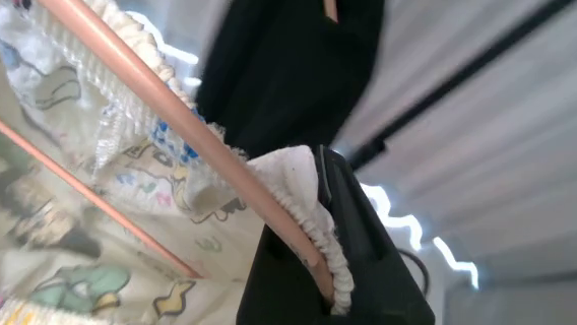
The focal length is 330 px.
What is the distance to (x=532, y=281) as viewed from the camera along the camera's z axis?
1.177 m

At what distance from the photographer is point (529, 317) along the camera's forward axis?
110.5cm

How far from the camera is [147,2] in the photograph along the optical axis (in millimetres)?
1135

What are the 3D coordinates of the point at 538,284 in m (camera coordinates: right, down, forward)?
(0.888, 0.435, 1.149)

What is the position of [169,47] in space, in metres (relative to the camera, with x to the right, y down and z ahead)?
(-0.450, -0.435, 1.233)

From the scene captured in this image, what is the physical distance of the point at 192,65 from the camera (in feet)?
3.992

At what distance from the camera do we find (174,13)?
111.8cm

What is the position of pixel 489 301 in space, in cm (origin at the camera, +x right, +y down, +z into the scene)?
(77.2, 53.4, 124.7)

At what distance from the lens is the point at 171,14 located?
1.127 m

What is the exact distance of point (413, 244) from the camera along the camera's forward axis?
140.7 cm

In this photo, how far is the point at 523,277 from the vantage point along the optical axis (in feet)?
3.979

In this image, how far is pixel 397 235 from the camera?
1.419m
